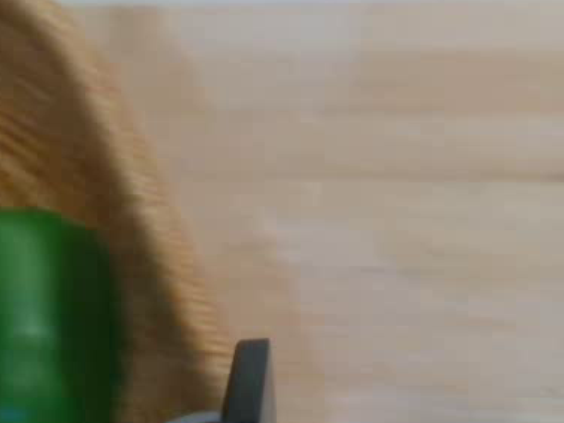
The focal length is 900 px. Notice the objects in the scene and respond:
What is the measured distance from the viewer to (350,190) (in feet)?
1.007

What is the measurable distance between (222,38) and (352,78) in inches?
1.99

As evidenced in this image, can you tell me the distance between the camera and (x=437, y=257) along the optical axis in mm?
296

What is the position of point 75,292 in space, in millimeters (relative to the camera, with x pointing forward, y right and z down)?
(260, -59, 23)

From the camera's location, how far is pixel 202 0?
1.102ft

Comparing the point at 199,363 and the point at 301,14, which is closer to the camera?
the point at 199,363

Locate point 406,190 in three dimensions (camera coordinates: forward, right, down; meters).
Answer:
(0.305, 0.042, -0.007)

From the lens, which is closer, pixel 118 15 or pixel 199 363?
pixel 199 363

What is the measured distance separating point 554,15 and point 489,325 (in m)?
0.113

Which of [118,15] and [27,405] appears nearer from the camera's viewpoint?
[27,405]

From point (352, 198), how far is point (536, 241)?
62mm

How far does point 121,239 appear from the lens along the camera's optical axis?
0.922 feet

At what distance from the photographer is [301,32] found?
1.072 feet

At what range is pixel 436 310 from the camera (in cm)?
29.2

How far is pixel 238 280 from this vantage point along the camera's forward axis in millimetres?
303

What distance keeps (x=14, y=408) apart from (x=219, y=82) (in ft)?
0.450

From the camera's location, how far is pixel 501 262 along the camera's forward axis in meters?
0.294

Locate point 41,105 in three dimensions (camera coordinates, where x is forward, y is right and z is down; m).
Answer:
(0.302, -0.080, -0.035)

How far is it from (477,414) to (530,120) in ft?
0.330

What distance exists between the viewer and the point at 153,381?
0.920 ft

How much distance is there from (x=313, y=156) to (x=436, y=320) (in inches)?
2.77
